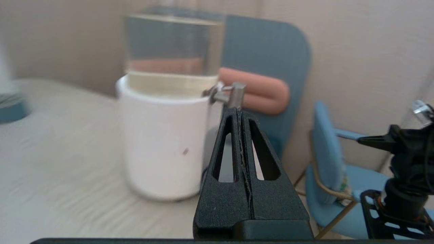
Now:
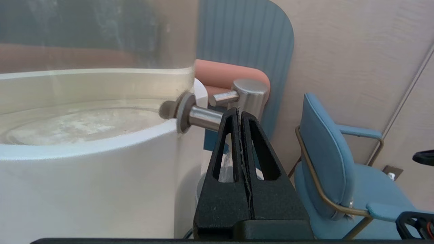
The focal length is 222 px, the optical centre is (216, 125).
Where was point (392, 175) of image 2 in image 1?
hidden
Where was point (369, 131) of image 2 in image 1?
hidden
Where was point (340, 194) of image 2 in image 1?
[330, 180]
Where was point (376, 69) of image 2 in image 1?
[385, 84]
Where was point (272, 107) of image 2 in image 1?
[290, 112]
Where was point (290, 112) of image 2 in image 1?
[306, 117]
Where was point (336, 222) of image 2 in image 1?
[329, 206]
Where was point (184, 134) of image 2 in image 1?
[212, 106]
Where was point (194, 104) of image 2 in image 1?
[218, 93]
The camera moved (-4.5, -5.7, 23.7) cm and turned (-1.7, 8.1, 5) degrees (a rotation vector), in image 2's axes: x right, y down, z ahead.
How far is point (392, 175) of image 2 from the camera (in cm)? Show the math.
Same point in image 1: hidden, so can't triangulate
Depth by eye ≈ 121.6 cm
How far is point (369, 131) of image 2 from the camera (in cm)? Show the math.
Same point in image 1: hidden, so can't triangulate
Depth by eye ≈ 110.5 cm
